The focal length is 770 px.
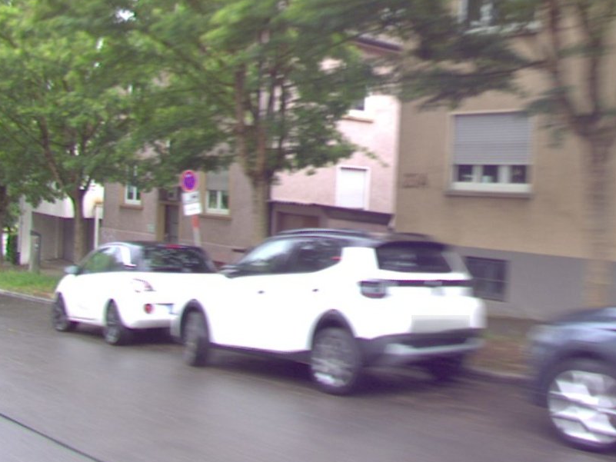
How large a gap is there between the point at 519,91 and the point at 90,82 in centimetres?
887

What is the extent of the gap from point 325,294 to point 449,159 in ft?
26.3

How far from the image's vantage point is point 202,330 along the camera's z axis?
9.18m

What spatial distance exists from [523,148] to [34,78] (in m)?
13.6

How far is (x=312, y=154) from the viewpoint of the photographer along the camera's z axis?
48.8 feet

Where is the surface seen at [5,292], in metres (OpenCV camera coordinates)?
(-8.40, 1.67, 24.02)

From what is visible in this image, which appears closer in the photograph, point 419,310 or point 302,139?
point 419,310

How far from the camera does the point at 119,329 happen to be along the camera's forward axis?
1120 centimetres

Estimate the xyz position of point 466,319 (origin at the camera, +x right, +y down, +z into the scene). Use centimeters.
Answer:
(162, 88, 769)

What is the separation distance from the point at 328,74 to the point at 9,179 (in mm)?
18429

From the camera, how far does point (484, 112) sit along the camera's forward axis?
14191mm

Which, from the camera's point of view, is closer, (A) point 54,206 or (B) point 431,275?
(B) point 431,275

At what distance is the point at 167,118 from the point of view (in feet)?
58.6

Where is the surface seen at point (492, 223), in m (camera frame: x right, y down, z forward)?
(3.45, -0.14, 14.02)

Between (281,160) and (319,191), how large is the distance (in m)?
5.56

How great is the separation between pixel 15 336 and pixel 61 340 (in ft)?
3.12

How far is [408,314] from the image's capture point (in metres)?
7.18

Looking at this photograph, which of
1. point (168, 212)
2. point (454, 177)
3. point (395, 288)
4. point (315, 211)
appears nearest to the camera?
point (395, 288)

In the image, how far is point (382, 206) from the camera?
78.2 feet

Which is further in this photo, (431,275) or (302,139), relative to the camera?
(302,139)

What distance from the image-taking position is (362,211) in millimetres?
23510

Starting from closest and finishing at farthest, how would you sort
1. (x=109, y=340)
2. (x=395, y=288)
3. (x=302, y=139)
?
(x=395, y=288)
(x=109, y=340)
(x=302, y=139)

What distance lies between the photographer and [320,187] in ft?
73.8
